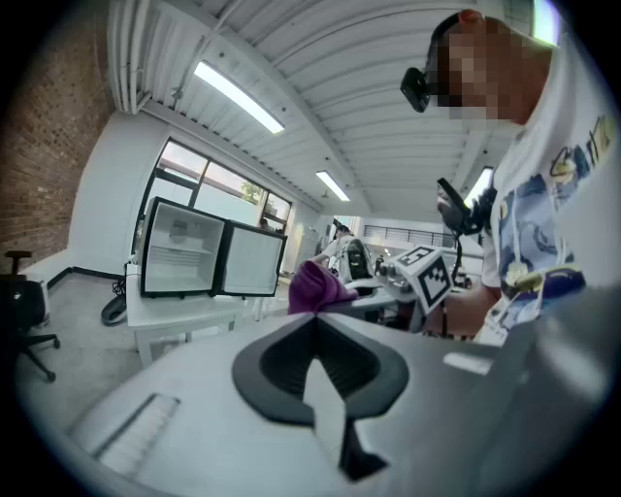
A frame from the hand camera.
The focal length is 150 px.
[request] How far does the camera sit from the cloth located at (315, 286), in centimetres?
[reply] 16.4 centimetres.
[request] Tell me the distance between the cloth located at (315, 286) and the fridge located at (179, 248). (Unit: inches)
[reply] 29.5 inches.
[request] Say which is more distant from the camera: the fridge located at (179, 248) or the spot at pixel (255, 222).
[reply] The spot at pixel (255, 222).
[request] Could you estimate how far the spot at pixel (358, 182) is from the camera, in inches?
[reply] 111.9 inches.
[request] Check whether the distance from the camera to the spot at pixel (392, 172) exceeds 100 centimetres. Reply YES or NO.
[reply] YES.
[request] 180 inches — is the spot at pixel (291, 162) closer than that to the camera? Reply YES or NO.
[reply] YES.
